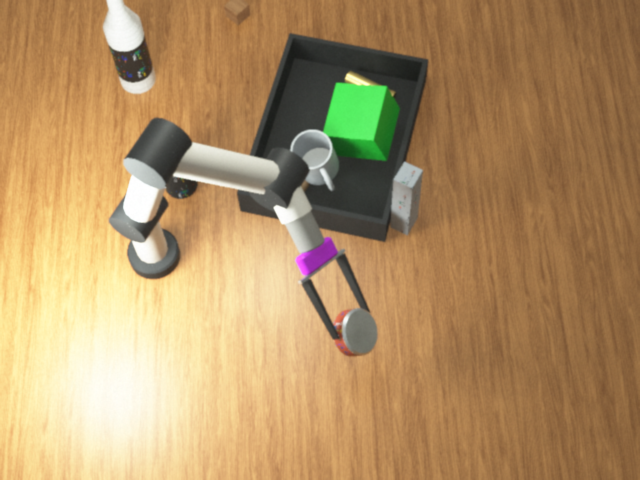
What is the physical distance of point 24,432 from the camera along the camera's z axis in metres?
1.990

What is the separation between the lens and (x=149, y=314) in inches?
82.29

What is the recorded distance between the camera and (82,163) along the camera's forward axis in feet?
7.375

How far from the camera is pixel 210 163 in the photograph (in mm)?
1745

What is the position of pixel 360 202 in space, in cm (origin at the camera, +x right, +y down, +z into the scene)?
(8.2, -7.6, 218.6)

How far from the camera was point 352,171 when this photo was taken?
2.219 meters

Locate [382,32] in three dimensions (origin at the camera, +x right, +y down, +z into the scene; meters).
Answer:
(0.137, -0.456, 2.380)

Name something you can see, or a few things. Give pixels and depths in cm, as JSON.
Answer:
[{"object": "can", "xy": [355, 332], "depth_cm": 191.7}, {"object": "mug", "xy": [317, 156], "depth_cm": 218.9}]

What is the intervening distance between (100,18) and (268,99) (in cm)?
48.1

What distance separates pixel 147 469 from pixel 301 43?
940 millimetres

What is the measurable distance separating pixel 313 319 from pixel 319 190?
28.2 cm

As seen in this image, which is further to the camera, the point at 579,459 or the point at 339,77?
the point at 339,77

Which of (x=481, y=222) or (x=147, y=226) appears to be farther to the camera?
(x=481, y=222)

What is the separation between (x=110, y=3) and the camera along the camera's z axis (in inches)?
82.44

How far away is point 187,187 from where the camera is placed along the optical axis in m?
2.166

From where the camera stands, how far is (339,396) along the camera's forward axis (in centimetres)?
200.6

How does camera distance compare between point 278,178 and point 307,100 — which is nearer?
point 278,178

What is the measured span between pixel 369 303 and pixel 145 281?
0.441 m
